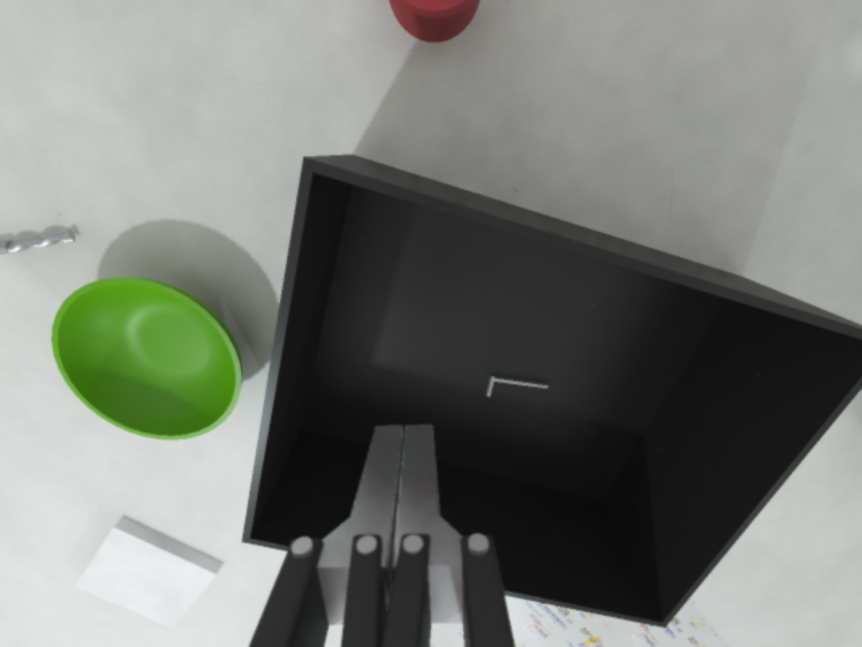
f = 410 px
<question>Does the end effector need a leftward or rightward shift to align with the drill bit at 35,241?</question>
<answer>From what I can see, left.</answer>
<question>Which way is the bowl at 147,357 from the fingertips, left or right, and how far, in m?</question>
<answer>Looks like 0.157 meters to the left.</answer>
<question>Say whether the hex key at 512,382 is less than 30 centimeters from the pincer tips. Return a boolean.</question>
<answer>true</answer>
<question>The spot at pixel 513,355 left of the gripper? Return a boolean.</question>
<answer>false</answer>
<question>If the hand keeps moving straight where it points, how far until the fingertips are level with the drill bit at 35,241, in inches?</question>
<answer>3.8 inches along the approach axis.</answer>
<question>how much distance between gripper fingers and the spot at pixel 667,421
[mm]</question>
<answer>180 millimeters away.</answer>
